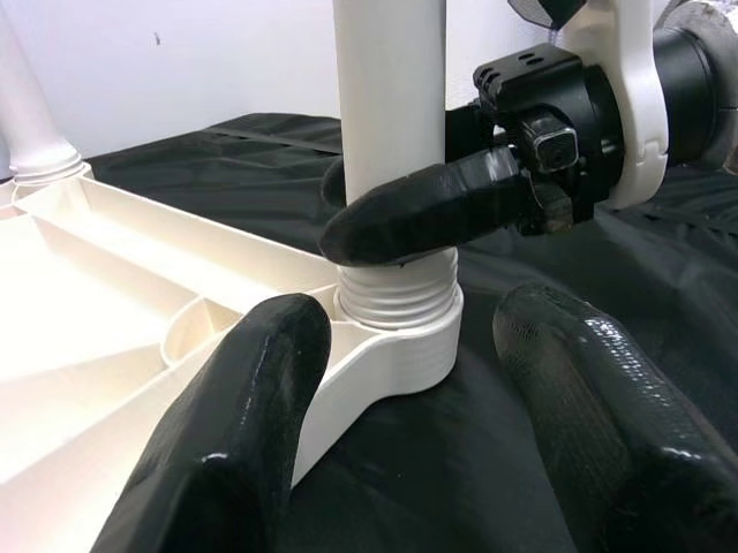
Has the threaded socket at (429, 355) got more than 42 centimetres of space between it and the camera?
no
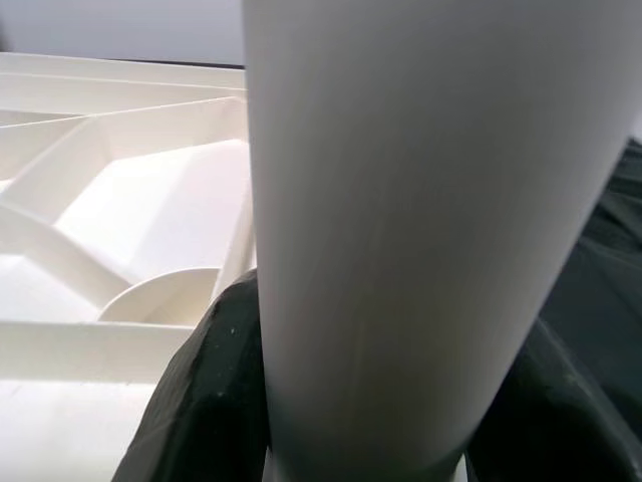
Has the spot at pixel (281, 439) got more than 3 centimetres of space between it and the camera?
yes
